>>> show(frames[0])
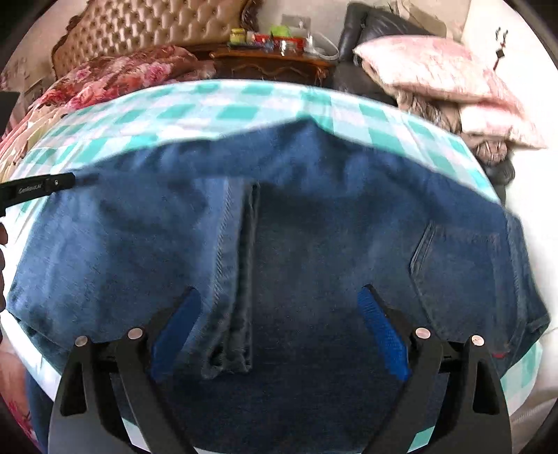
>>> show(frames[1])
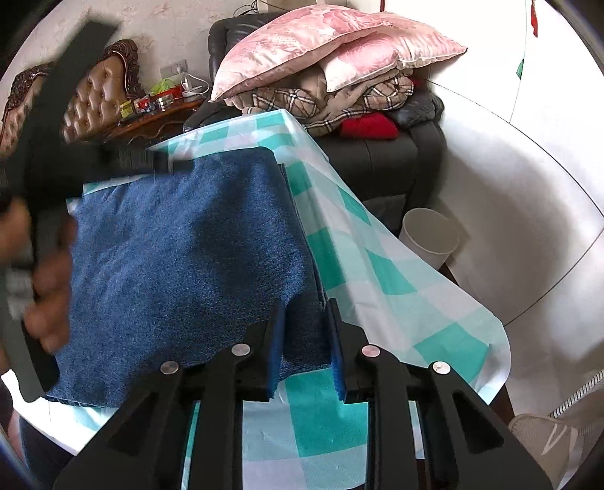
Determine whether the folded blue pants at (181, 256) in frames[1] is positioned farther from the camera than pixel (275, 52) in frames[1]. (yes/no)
no
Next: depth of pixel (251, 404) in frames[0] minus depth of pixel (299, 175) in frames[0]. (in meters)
-0.088
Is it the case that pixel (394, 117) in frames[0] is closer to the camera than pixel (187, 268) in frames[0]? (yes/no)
no
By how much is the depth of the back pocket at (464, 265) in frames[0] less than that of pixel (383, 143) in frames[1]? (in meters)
0.506
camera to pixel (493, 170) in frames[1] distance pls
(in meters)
0.531
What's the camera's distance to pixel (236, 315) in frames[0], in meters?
0.114
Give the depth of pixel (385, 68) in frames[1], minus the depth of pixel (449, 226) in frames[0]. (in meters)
0.342
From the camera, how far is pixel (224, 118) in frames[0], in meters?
0.269
